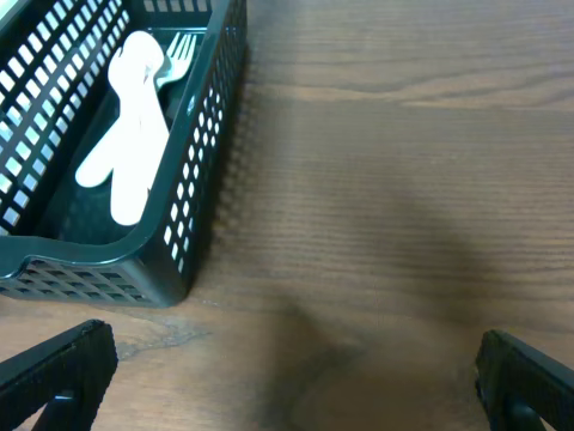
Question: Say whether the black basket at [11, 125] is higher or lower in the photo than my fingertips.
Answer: higher

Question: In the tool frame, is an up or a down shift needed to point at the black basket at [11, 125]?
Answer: up

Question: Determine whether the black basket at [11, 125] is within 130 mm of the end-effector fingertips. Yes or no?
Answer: no

